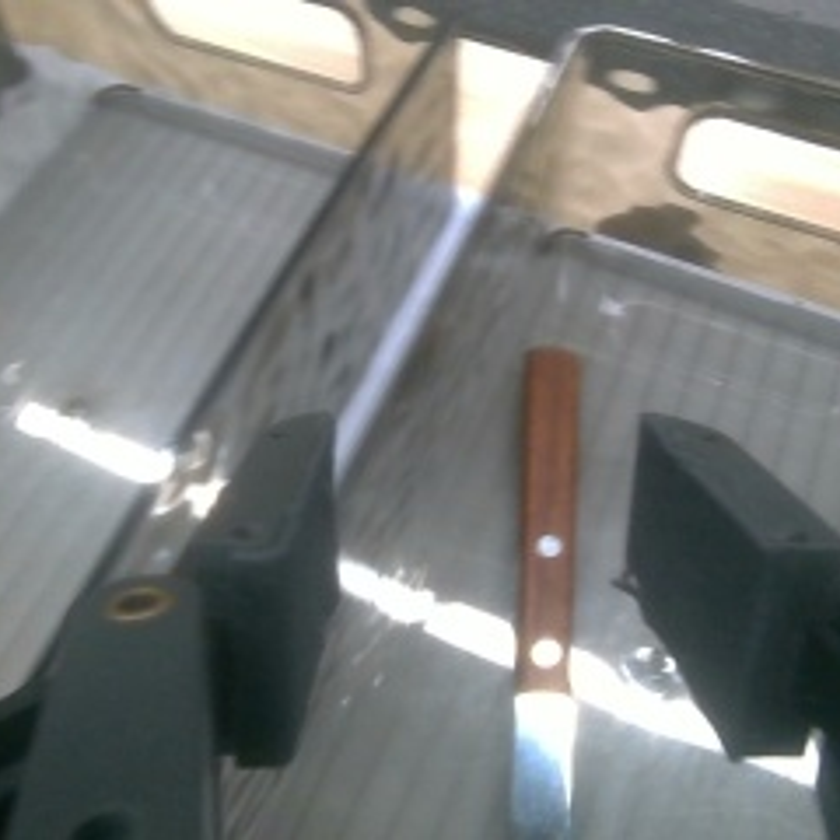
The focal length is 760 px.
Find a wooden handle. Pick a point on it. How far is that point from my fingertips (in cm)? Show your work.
Where the fingertips would meet: at (475, 464), depth ≈ 11.2 cm
Wooden handle: at (554, 365), depth ≈ 21.9 cm
Ahead = object depth - fingertip depth = 21.9 - 11.2 = 10.7 cm
Right of the fingertips ≈ 3.1 cm
Down from the fingertips ≈ -2.2 cm
Distance = sqrt(ahead^2 + right^2 + down^2) = sqrt(10.7^2 + 3.1^2 + (-2.2)^2) = 11.4 cm
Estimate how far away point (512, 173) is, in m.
0.187
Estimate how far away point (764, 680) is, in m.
0.072
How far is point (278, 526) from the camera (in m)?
0.077
